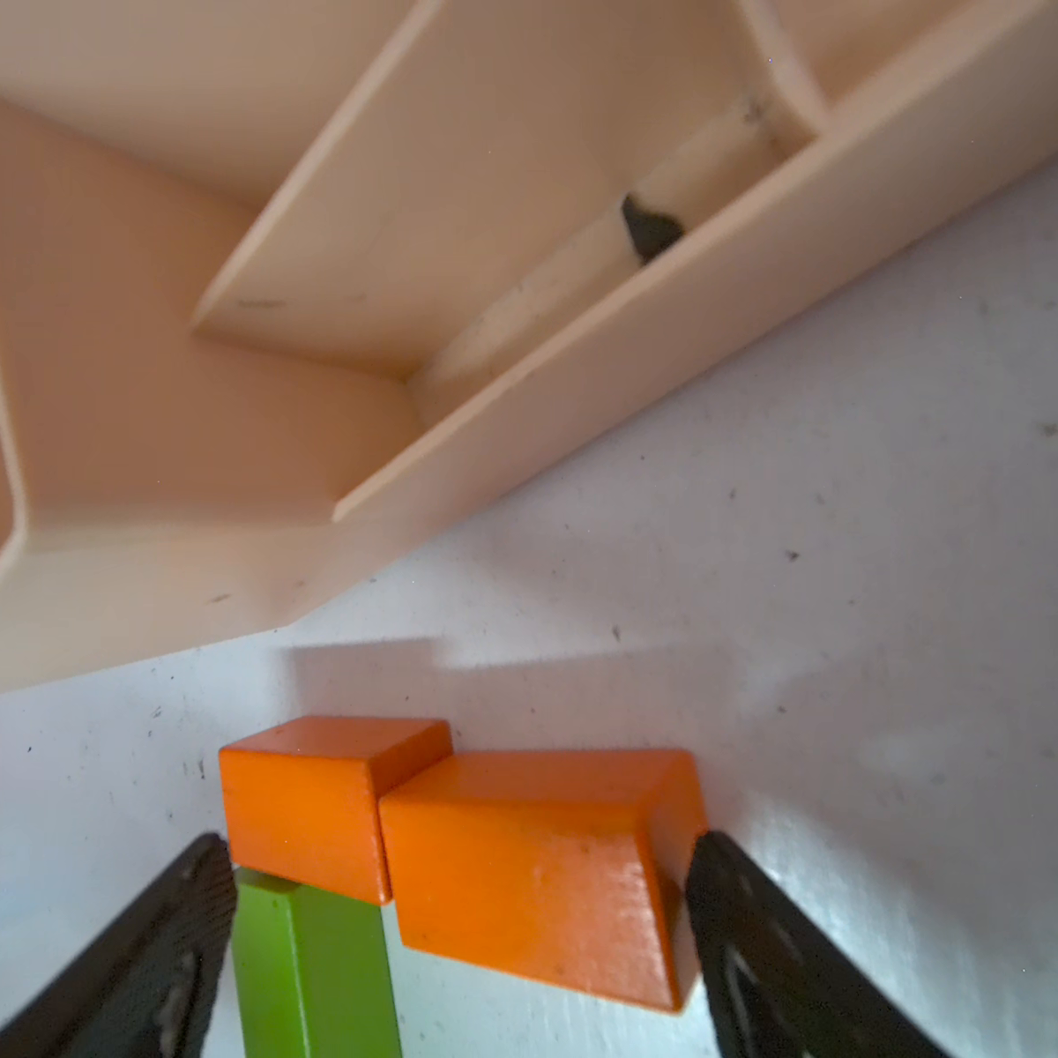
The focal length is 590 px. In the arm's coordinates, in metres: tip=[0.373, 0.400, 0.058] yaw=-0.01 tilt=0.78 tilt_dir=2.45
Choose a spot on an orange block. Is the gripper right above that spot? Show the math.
Orange block: pixel (539, 850)
Where the gripper would land: (523, 829)
Gap right in the picture ≈ 0.003 m
Gap up in the picture ≈ -0.002 m
Picture right, in the arm's axes = (cos(yaw), sin(yaw)) = (cos(-0.01), sin(-0.01)) = (1.000, -0.010)
Picture up, in the arm's axes = (-sin(yaw), cos(yaw)) = (0.010, 1.000)
Move = gap right × picture right + gap up × picture up = 0.003 × (1.000, -0.010) + (-0.002) × (0.010, 1.000) = (0.003, -0.002) m
Goal = tip + move = (0.373, 0.400) + (0.003, -0.002) = (0.376, 0.398) m
Distance to move = √(0.003² + (-0.002)²) = 0.004 m
Lined up (within 0.02 m)? 0.004 < 0.02, so yes
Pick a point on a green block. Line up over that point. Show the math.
Green block: pixel (310, 960)
Where the gripper would land: (523, 829)
Gap right in the picture ≈ -0.066 m
Gap up in the picture ≈ -0.053 m
Picture right, in the arm's axes = (cos(yaw), sin(yaw)) = (cos(-0.01), sin(-0.01)) = (1.000, -0.010)
Picture up, in the arm's axes = (-sin(yaw), cos(yaw)) = (0.010, 1.000)
Move = gap right × picture right + gap up × picture up = -0.066 × (1.000, -0.010) + (-0.053) × (0.010, 1.000) = (-0.067, -0.052) m
Goal = tip + move = (0.373, 0.400) + (-0.067, -0.052) = (0.306, 0.348) m
Distance to move = √((-0.067)² + (-0.052)²) = 0.085 m
Lined up already (within 0.02 m)? 0.085 ≥ 0.02, so no
